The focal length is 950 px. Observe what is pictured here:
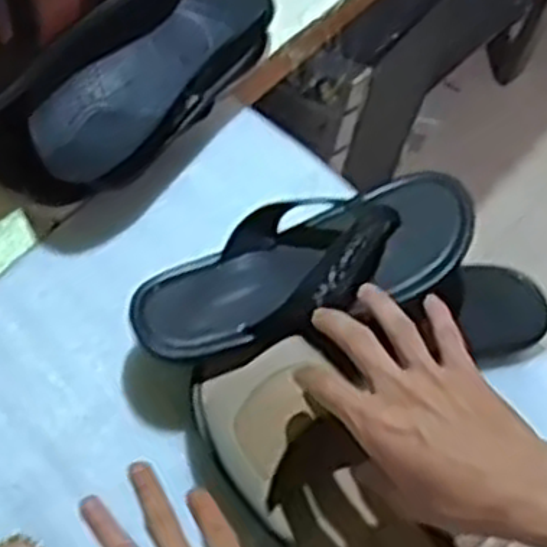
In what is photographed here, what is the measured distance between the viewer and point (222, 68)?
83.9 centimetres

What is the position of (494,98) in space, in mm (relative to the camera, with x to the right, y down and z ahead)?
(431, -347, 1954)

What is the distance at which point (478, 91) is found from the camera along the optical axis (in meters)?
1.94

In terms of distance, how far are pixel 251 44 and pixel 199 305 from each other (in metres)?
0.29

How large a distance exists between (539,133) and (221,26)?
128.5 centimetres

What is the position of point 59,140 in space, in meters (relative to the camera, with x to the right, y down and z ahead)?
(-0.172, -0.107, 0.747)

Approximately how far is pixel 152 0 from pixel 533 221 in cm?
114.5

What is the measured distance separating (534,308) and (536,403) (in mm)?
82

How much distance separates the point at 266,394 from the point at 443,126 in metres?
1.38

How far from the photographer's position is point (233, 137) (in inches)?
34.03

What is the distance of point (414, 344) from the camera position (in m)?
0.55

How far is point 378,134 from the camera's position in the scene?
146.1cm

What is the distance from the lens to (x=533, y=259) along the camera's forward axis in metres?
1.76

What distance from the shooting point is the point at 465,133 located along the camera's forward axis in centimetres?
194.1

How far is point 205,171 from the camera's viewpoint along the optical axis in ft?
2.80

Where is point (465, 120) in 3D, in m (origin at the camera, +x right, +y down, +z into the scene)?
(0.373, -0.303, 1.941)

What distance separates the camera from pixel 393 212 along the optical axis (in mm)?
740
